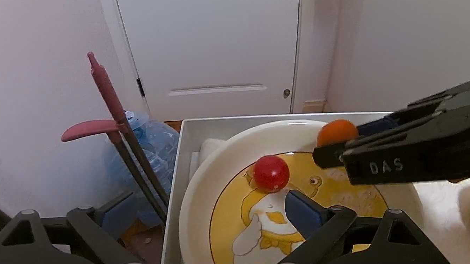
1. Give your best guess for how wide the red fruit at (271, 173) is.
3.2 centimeters
2. How much distance separates the camera from the plate at (201, 187)?
19.6 centimeters
3. In terms of distance to the camera, which is greater: the white door at (211, 8) or the red fruit at (271, 173)?
the white door
